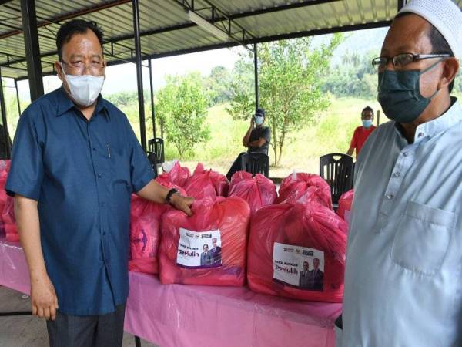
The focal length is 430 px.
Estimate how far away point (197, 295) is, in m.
1.572
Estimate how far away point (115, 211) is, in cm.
151.6
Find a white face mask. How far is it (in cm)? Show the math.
Pixel: (85, 88)
Opposite edges: (66, 81), (100, 92)
Size in pixels = sqrt((100 - 66)^2 + (92 - 81)^2) = 36 px
Actual size: about 12.2 cm
Depth = focal length * actual size / size in pixels = 430 * 12.2 / 36 = 145.7 cm
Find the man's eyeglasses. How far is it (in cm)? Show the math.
Pixel: (403, 59)
Opposite edges: (372, 63), (450, 54)
Size in pixels = sqrt((450 - 372)^2 + (63 - 54)^2) = 79 px
Actual size: about 18.1 cm
Depth = focal length * actual size / size in pixels = 430 * 18.1 / 79 = 98.5 cm
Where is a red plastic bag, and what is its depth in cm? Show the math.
Pixel: (297, 252)
Opposite edges: (252, 221), (343, 282)
Size in pixels = sqrt((343 - 252)^2 + (282 - 221)^2) = 110 px
Actual size: about 36.5 cm
Depth = focal length * actual size / size in pixels = 430 * 36.5 / 110 = 142.7 cm
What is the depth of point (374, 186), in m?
1.040
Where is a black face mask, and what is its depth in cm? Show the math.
Pixel: (403, 94)
Opposite edges: (396, 121), (408, 70)
Size in pixels = sqrt((408 - 396)^2 + (121 - 70)^2) = 52 px
Actual size: about 12.2 cm
Depth = focal length * actual size / size in pixels = 430 * 12.2 / 52 = 100.9 cm
